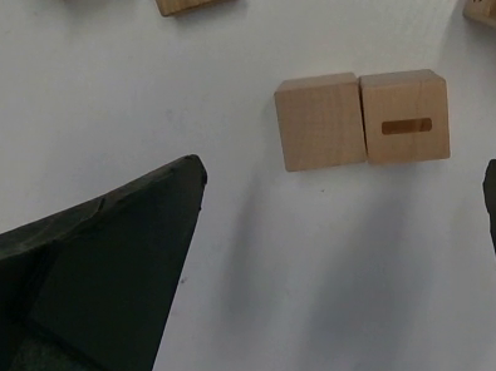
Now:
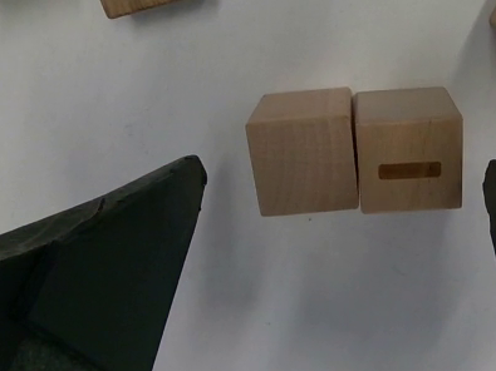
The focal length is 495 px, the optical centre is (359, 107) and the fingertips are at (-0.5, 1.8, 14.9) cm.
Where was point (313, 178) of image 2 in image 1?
[329, 136]
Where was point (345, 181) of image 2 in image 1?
[354, 138]
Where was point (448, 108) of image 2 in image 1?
[435, 77]
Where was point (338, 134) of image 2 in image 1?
[348, 98]
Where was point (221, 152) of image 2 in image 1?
[245, 133]
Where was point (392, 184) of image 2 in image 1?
[393, 139]
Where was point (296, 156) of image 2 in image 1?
[315, 117]
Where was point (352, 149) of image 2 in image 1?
[359, 111]
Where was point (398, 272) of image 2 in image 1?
[401, 237]
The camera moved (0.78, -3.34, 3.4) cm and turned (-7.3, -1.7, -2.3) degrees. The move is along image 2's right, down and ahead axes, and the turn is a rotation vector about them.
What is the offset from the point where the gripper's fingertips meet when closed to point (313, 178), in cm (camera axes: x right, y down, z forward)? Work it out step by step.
Same point in image 1: (329, 136)
Lens distortion: small
Corrected for the turn = (329, 136) rotated by (7.3, 1.7, 2.3) degrees = (344, 72)
Parallax in y = 72 - 178 = -106 px
Pixels from centre = 72 - 107 = -35 px
Depth = (focal length * move down - pixels from centre * move ahead) / parallax = (495 * (-3.34) - (-35) * 3.4) / (-106) = (-1653.3 - (-119)) / (-106) = -1534.3 / (-106) = 14.5 cm
Right of the camera = (x - centre x) * depth / focal length = (313 - 359) * 14.5 / 495 = -1.3 cm
Down from the camera = (y - centre y) * depth / focal length = (178 - 107) * 14.5 / 495 = 2.1 cm
From the fingertips = (right, down, depth) - fingertips = (-1.3, 2.1, 14.5) - (-0.5, 1.8, 14.9) = (-0.8, 0.3, -0.4) cm
Between the fingers? yes
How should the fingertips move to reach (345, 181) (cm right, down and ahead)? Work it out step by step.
Same point in image 1: (354, 138)
Lens distortion: small
Corrected for the turn = (354, 138) rotated by (7.3, 1.7, 2.3) degrees = (369, 75)
Parallax in y = 75 - 181 = -106 px
Pixels from centre = 75 - 107 = -32 px
Depth = (focal length * move down - pixels from centre * move ahead) / parallax = (495 * (-3.34) - (-32) * 3.4) / (-106) = (-1653.3 - (-108.8)) / (-106) = -1544.5 / (-106) = 14.6 cm
Right of the camera = (x - centre x) * depth / focal length = (345 - 359) * 14.6 / 495 = -0.4 cm
Down from the camera = (y - centre y) * depth / focal length = (181 - 107) * 14.6 / 495 = 2.2 cm
From the fingertips = (right, down, depth) - fingertips = (-0.4, 2.2, 14.6) - (-0.5, 1.8, 14.9) = (0.1, 0.4, -0.3) cm
Between the fingers? yes
